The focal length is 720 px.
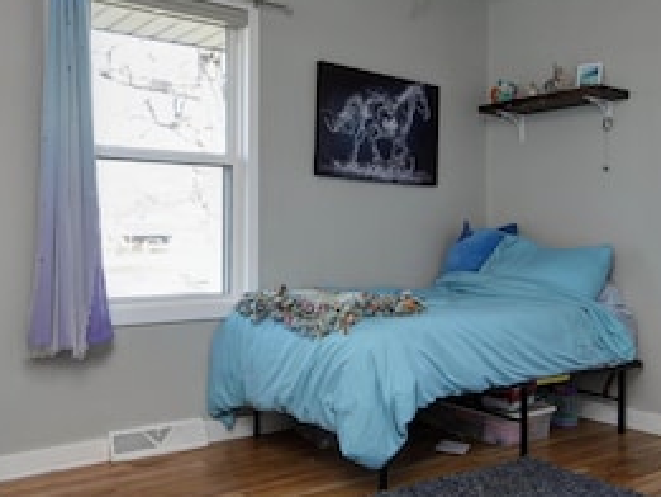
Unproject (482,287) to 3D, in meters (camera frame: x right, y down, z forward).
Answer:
(0.83, 0.21, 4.02)

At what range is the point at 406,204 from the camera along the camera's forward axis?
4.40 meters

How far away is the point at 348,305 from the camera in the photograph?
124 inches

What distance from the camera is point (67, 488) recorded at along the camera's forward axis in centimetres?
293

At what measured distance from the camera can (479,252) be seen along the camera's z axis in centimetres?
431

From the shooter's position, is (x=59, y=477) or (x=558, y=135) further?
(x=558, y=135)

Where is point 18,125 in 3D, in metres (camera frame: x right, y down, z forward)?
(-1.35, -0.53, 3.01)

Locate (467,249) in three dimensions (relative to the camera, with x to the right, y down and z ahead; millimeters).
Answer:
(805, 0, 4345)

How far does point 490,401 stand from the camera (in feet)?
12.3

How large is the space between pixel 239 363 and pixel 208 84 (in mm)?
1426

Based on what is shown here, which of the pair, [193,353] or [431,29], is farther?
[431,29]

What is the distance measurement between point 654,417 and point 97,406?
2897 mm

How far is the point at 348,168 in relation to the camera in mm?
4078

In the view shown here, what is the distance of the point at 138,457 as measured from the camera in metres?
3.31

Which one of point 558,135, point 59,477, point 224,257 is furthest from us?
point 558,135

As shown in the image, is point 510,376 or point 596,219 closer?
point 510,376

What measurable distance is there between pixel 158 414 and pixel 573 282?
2.24 m

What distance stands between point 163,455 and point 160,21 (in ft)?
6.87

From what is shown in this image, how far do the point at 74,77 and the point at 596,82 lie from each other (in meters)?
2.85

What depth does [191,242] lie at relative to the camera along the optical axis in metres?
3.66

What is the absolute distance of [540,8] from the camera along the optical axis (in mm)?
4475

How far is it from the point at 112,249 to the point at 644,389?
2918 millimetres

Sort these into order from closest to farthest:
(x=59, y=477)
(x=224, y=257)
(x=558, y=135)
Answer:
(x=59, y=477)
(x=224, y=257)
(x=558, y=135)
